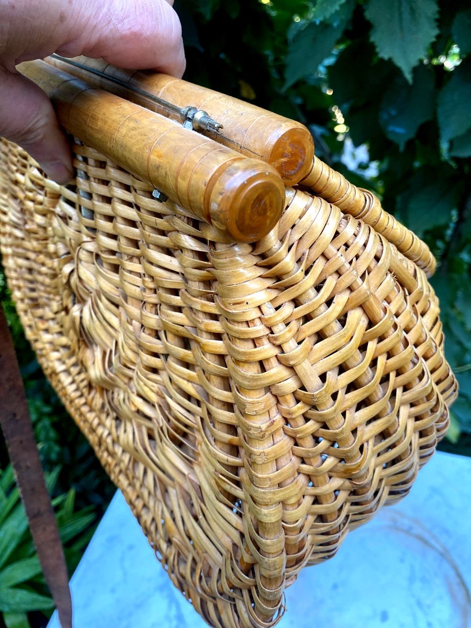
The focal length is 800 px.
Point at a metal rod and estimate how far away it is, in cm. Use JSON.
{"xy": [153, 98], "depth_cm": 45.8}
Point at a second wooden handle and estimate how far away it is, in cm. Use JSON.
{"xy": [169, 155], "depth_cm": 39.7}
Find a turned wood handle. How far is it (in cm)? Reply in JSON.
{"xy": [222, 109], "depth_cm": 42.6}
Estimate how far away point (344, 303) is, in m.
0.427
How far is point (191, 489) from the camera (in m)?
0.523
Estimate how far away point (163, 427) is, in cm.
53.1
